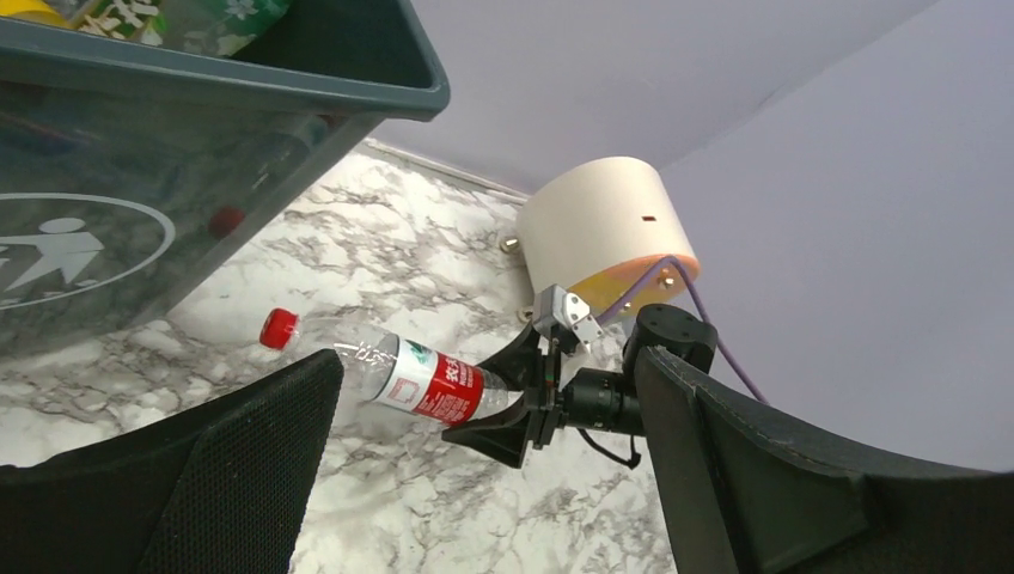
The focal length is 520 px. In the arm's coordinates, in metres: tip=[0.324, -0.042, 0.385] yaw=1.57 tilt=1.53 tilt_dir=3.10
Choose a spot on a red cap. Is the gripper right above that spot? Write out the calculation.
Red cap: at (280, 325)
Going straight down, the gripper lands at: (125, 545)
Offset right in the picture ≈ 0.022 m
Offset up in the picture ≈ 0.140 m
Picture right, in the arm's axes = (cos(yaw), sin(yaw)) = (cos(1.57), sin(1.57)) = (0.001, 1.000)
Picture up, in the arm's axes = (-sin(yaw), cos(yaw)) = (-1.000, 0.001)
Move = offset right × picture right + offset up × picture up = 0.022 × (0.001, 1.000) + 0.140 × (-1.000, 0.001) = (-0.140, 0.022) m
Target = tip + move = (0.324, -0.042) + (-0.140, 0.022) = (0.184, -0.020) m
Length of the move = √((-0.140)² + 0.022²) = 0.142 m
Lined up (within 0.02 m)? 0.142 ≥ 0.02, so no
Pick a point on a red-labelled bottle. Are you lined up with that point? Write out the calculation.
Red-labelled bottle: at (403, 376)
Going straight down, the gripper lands at: (125, 545)
Offset right in the picture ≈ 0.123 m
Offset up in the picture ≈ 0.127 m
Picture right, in the arm's axes = (cos(yaw), sin(yaw)) = (cos(1.57), sin(1.57)) = (0.001, 1.000)
Picture up, in the arm's axes = (-sin(yaw), cos(yaw)) = (-1.000, 0.001)
Move = offset right × picture right + offset up × picture up = 0.123 × (0.001, 1.000) + 0.127 × (-1.000, 0.001) = (-0.127, 0.123) m
Target = tip + move = (0.324, -0.042) + (-0.127, 0.123) = (0.197, 0.081) m
Length of the move = √((-0.127)² + 0.123²) = 0.177 m
Lined up (within 0.02 m)? 0.177 ≥ 0.02, so no
